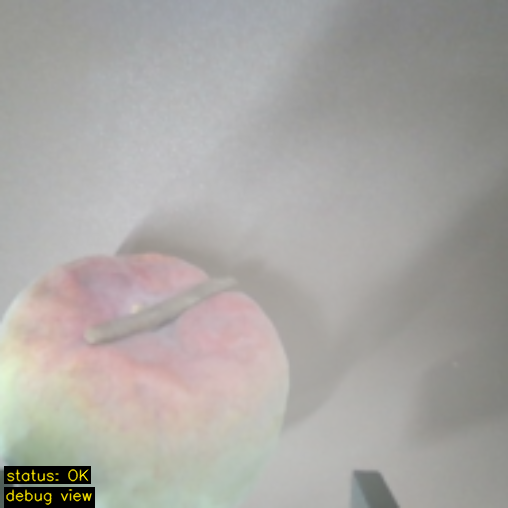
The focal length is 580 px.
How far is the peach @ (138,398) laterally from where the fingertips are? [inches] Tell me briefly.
About 0.4 in left, I think.
